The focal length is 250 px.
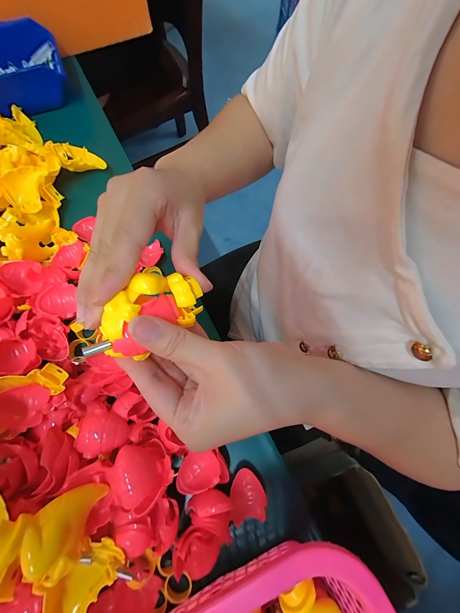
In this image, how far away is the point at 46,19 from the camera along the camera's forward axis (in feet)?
1.613

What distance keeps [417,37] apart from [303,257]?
0.447 feet

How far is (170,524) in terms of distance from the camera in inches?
8.45

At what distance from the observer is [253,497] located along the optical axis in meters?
0.255

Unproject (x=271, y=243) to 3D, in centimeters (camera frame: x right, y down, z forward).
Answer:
(4.4, -6.8, 26.4)

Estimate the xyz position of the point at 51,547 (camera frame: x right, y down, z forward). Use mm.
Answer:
(-123, 166, 169)

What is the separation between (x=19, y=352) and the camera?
9.90 inches

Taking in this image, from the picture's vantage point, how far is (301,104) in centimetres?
21.9

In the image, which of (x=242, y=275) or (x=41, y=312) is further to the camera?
(x=242, y=275)

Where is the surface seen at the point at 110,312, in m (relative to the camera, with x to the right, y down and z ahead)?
(-0.069, 0.003, 0.142)

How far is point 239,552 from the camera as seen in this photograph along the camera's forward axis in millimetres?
242

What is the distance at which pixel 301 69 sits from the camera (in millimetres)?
211

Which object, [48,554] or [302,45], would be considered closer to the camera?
[48,554]

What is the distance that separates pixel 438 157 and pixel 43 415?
0.343m

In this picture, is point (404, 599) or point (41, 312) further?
point (404, 599)

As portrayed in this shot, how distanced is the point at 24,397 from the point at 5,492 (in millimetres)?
72

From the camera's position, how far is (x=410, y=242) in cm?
14.3

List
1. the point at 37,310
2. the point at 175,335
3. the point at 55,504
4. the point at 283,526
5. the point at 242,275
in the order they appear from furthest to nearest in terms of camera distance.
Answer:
the point at 242,275 > the point at 37,310 > the point at 283,526 > the point at 55,504 > the point at 175,335

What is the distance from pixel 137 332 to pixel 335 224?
0.159m

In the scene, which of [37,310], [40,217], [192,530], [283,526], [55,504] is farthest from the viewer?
[40,217]

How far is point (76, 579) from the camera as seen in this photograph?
0.195 meters

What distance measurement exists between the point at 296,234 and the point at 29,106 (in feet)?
1.624

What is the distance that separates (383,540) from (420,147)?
0.916 meters
